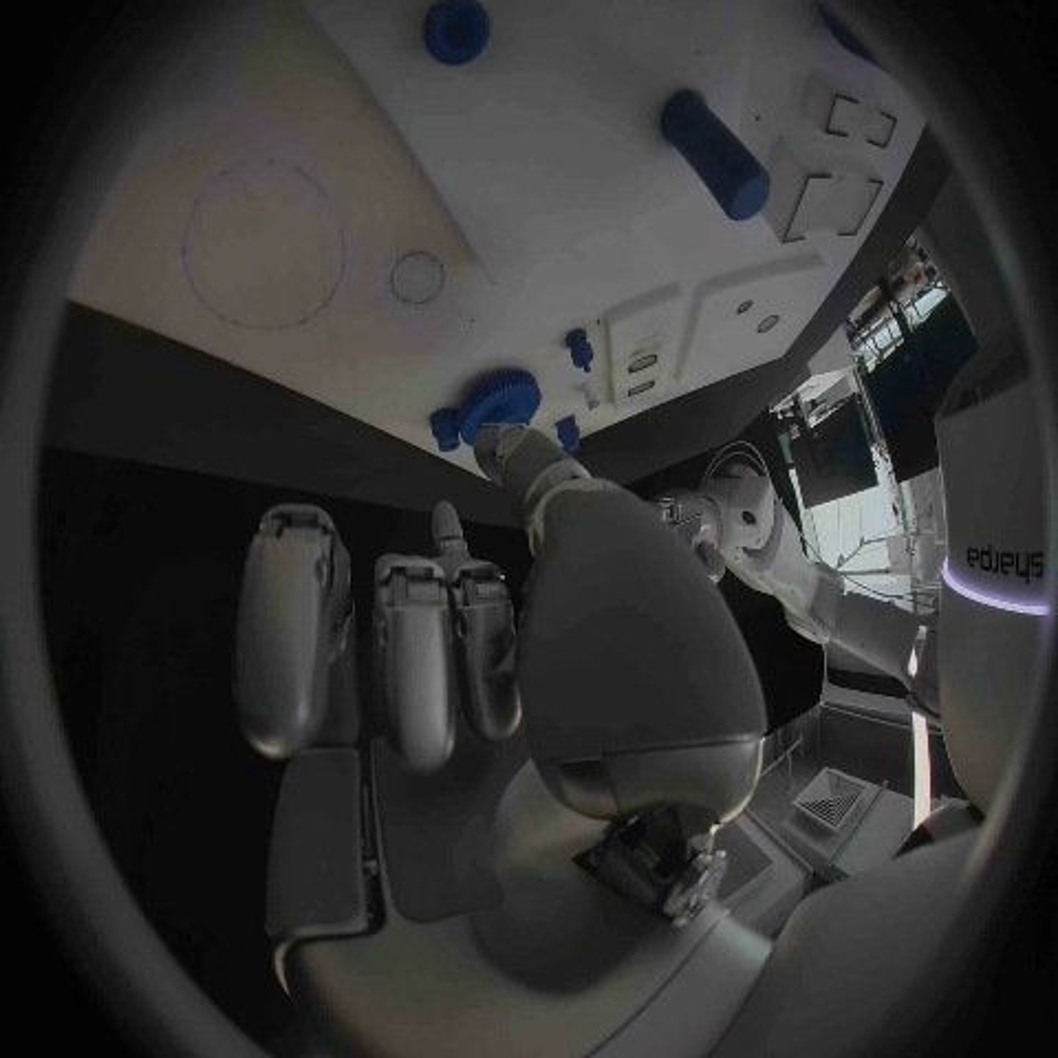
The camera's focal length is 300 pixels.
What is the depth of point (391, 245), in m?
0.087
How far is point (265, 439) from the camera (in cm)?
15.0
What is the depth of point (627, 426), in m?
0.337
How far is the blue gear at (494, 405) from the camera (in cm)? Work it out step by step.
Actual span ≈ 5.4 cm
Edge pixels: (462, 417), (538, 389)
Span in the image = √((538 − 462)² + (417 − 389)²) = 81 px
Depth = focal length × actual span / span in the image = 300 × 5.4 / 81 = 20.0 cm
